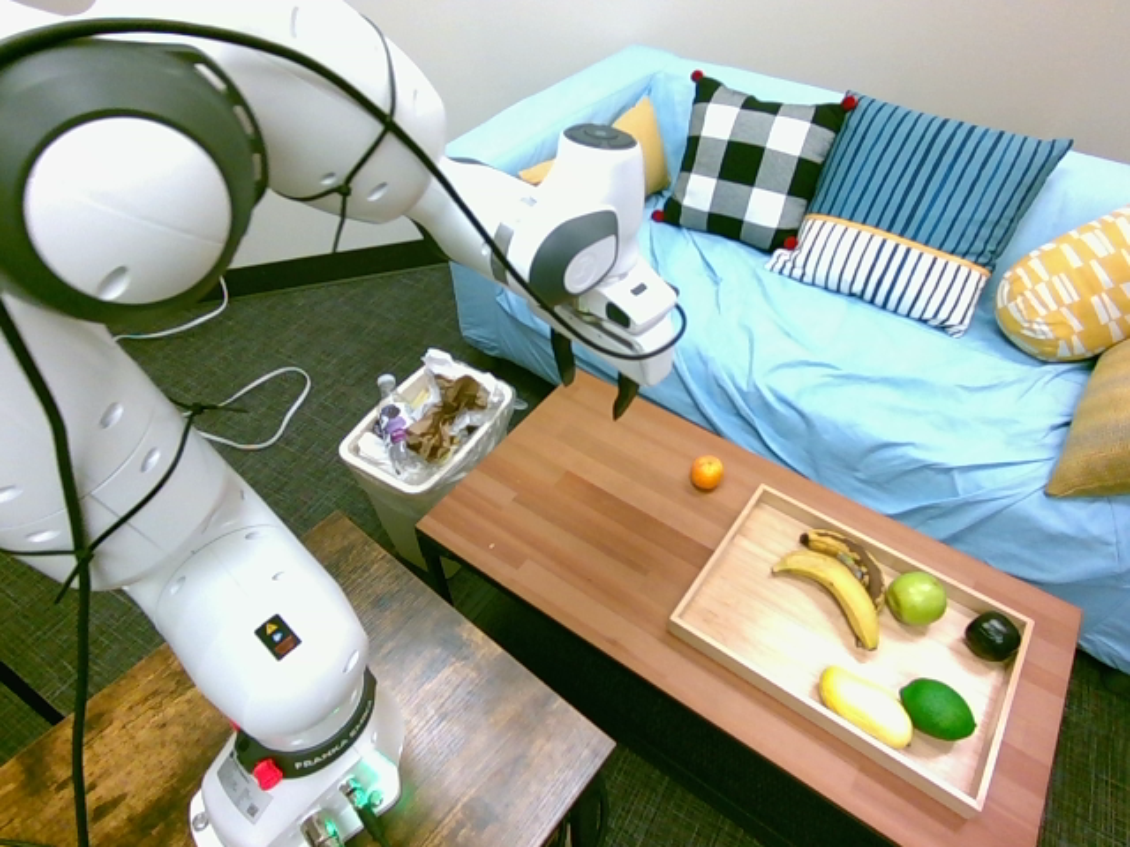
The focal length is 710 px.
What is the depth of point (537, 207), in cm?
62.4
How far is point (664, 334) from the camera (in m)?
0.752
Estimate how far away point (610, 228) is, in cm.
63.9
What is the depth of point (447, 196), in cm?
45.6
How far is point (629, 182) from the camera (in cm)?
65.2
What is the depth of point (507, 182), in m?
0.656
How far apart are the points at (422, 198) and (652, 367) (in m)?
0.383
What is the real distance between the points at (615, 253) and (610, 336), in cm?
13.9
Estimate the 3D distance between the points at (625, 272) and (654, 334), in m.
0.070
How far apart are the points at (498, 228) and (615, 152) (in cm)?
12.3
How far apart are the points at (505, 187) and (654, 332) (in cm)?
21.2
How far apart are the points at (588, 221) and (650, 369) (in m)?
0.199
